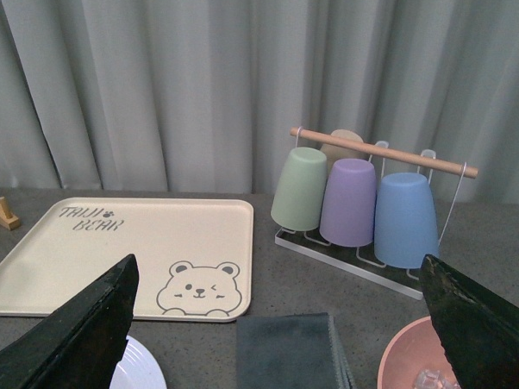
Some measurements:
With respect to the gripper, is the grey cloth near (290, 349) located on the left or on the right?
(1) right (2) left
(1)

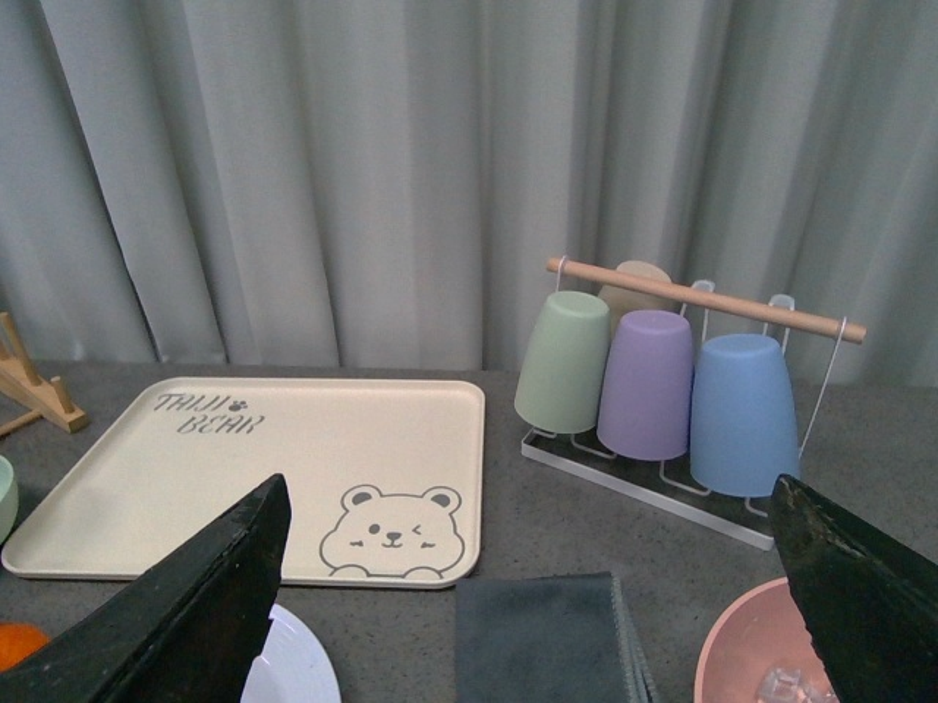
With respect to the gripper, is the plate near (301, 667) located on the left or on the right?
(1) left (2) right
(1)

